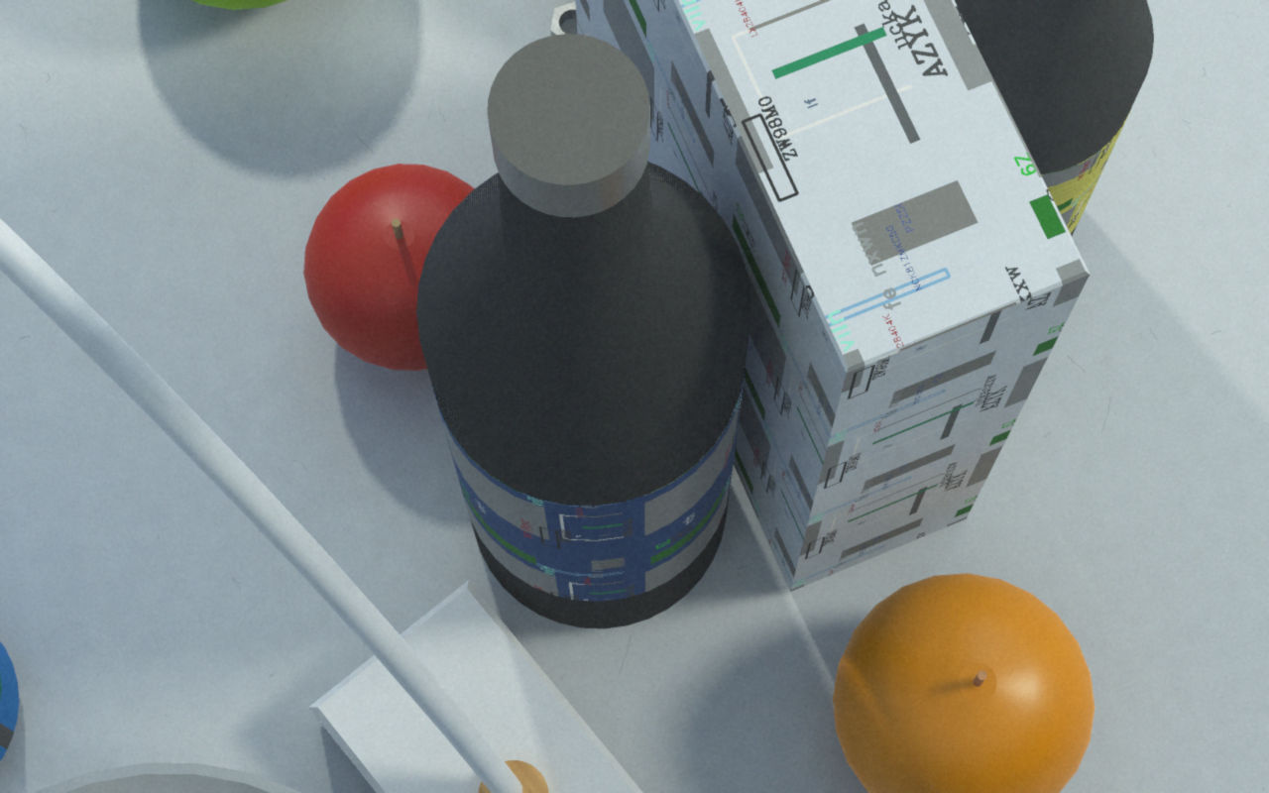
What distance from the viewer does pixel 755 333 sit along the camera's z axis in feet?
2.07

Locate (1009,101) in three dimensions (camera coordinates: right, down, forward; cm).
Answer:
(9.3, -7.3, 63.5)

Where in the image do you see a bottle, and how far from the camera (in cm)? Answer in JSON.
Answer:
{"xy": [586, 346], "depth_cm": 54.0}

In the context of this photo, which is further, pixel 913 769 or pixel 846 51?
pixel 913 769

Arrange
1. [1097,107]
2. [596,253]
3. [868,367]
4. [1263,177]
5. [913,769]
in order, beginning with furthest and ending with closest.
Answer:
[1263,177] > [913,769] > [1097,107] > [868,367] > [596,253]

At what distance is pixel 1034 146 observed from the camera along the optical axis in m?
0.65

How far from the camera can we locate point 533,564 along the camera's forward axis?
68.3 cm

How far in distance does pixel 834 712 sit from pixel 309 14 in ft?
0.91

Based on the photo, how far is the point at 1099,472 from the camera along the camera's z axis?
76.3 centimetres

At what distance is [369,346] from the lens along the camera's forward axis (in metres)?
0.74

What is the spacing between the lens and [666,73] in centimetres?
61.0

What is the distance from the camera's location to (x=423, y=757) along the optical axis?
71.5 centimetres

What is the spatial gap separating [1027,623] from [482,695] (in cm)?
15.3

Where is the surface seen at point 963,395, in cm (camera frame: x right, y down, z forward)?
(7.7, 0.0, 60.4)

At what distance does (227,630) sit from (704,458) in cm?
20.1

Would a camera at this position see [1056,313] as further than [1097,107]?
No

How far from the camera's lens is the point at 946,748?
67.8cm

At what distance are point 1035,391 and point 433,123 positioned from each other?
20.2cm
